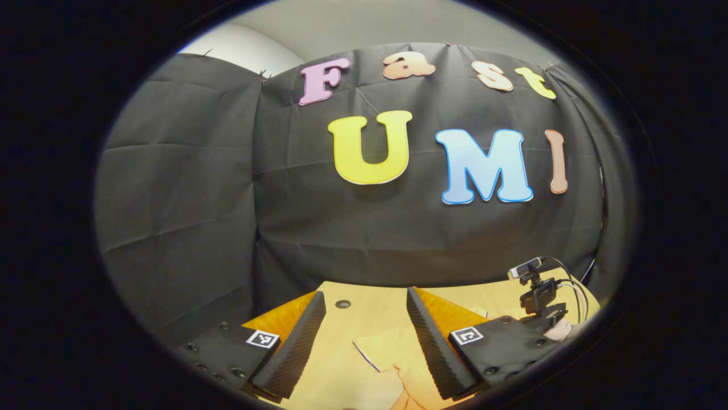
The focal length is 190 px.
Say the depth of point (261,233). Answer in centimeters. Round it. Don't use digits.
eighty-nine centimetres

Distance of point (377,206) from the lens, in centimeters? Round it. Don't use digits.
seventy-one centimetres

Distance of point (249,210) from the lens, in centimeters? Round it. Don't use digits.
eighty-seven centimetres

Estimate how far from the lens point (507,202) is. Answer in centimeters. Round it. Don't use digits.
fifty-four centimetres

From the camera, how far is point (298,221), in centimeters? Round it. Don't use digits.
eighty-one centimetres

